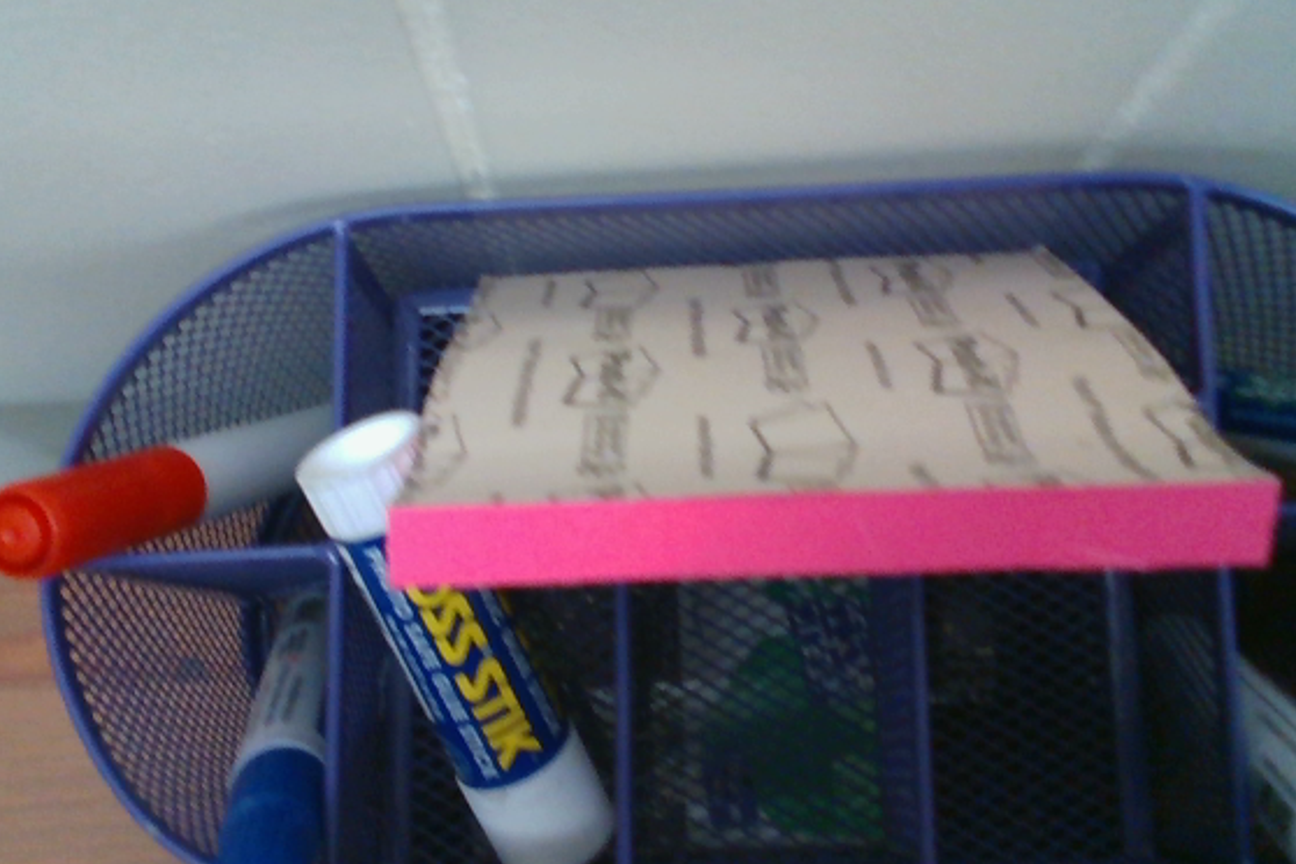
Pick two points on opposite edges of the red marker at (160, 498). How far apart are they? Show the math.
Physical size: about 1.5 cm
Opposite edges: (146, 446), (170, 533)
Apparent size = sqrt((170 - 146)^2 + (533 - 446)^2) = 90 px
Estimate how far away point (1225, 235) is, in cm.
22.4
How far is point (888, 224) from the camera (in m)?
0.231
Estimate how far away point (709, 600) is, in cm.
27.6
